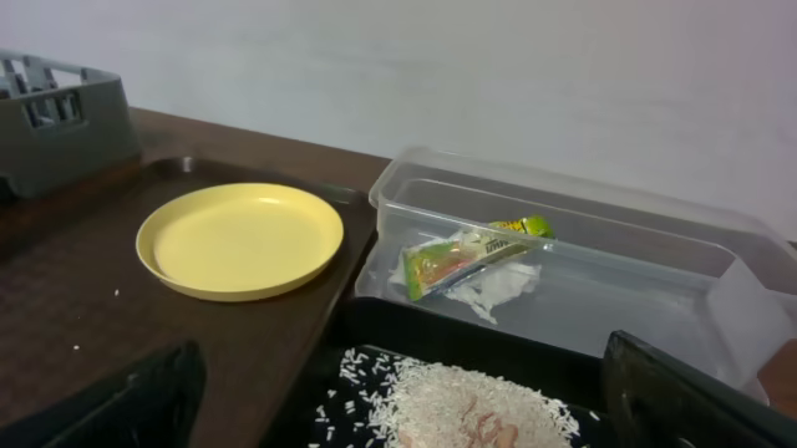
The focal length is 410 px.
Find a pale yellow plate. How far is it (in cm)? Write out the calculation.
Pixel: (239, 242)
Edges: (136, 242), (340, 242)
Span in the image = 340 - 136 = 204 px
True span ≈ 18.0 cm
Depth = focal length * true span / span in the image = 410 * 18.0 / 204 = 36.2 cm
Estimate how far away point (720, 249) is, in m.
0.358
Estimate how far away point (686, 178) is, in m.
0.530
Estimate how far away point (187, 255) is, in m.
0.366
